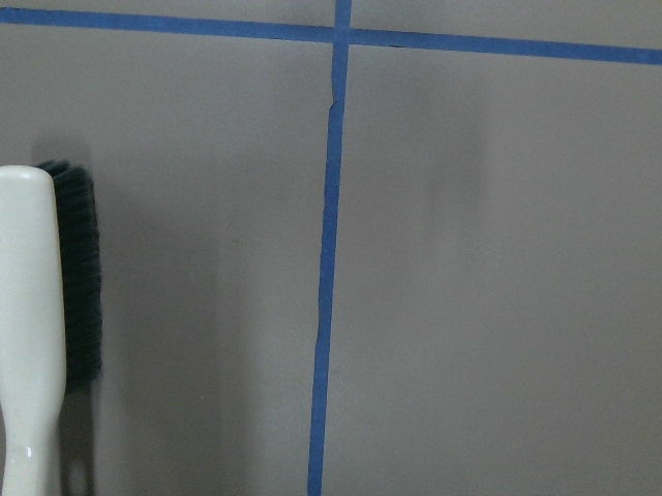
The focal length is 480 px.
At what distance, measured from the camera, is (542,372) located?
0.33 metres

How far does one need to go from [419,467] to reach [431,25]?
30.2 centimetres

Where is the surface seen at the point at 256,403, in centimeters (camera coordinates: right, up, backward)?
(-5.3, -10.9, -33.2)

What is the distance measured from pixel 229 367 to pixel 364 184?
0.16 meters

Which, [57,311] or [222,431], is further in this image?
[222,431]

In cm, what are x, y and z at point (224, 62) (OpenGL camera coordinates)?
(-7.0, 12.0, -31.2)

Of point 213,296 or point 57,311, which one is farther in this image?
point 213,296

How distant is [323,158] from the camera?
318 mm

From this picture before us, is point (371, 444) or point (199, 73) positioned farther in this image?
point (371, 444)

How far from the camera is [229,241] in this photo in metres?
0.32

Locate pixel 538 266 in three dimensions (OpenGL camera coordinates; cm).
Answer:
(14.1, -1.3, -32.7)

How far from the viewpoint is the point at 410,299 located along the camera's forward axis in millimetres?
327

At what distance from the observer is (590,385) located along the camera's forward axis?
33.5cm

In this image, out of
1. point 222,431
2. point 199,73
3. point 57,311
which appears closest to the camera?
point 57,311

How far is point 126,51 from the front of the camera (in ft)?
1.02

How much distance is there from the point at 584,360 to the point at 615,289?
2.10 inches

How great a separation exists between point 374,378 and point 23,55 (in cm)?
31.6

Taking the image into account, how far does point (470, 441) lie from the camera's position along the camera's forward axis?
1.106 feet

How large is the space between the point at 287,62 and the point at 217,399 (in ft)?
0.76

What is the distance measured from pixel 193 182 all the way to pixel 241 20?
11.0 centimetres

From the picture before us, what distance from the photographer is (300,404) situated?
0.33 meters

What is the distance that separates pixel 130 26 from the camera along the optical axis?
1.012 ft

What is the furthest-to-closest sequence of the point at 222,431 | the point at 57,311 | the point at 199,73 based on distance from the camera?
the point at 222,431
the point at 199,73
the point at 57,311
